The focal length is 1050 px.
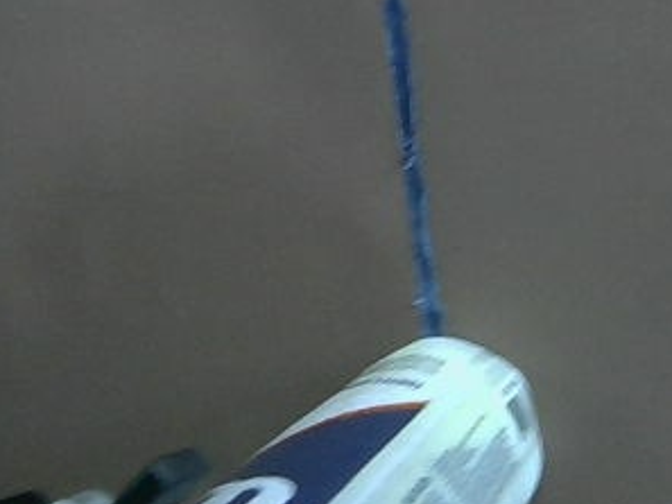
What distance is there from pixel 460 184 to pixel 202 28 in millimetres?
136

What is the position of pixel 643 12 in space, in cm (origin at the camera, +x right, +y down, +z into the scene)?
(11.4, -8.9, 37.8)

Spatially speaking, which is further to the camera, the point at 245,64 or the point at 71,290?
the point at 71,290

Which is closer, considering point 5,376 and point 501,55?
point 501,55

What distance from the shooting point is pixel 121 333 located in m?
0.501

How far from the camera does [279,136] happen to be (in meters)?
0.453

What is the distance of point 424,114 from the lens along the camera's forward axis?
0.423 meters

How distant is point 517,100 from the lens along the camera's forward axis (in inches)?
15.97

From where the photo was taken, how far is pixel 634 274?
1.309 feet

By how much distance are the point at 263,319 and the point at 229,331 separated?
18 millimetres

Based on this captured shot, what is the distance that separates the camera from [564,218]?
1.333 feet

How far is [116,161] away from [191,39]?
69 millimetres

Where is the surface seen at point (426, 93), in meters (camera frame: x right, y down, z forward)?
(0.037, -0.064, 0.421)

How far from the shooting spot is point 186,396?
49.2 centimetres

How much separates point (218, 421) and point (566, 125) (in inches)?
8.22

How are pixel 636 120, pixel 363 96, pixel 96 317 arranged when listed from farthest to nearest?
pixel 96 317
pixel 363 96
pixel 636 120

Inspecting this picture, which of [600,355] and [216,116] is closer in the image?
[600,355]

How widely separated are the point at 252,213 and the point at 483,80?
0.121 metres

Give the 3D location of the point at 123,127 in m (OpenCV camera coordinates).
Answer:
(-0.098, -0.057, 0.482)

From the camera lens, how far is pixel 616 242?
1.311ft

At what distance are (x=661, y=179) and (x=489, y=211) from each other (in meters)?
0.069

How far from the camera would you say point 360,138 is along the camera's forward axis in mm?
437

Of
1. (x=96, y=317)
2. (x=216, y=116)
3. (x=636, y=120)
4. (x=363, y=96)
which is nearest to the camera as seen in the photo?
(x=636, y=120)
